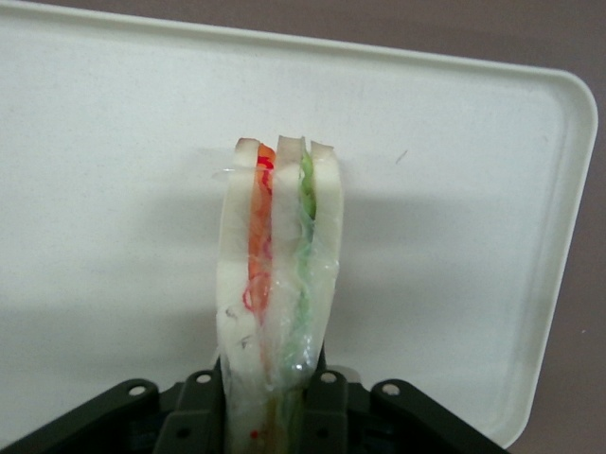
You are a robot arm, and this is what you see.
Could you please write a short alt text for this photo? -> A black gripper holds a plastic-wrapped sandwich above a white tray.
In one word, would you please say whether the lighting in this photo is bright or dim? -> Dim
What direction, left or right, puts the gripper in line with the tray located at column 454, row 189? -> right
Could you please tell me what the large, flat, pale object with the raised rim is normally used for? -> Holding or carrying items
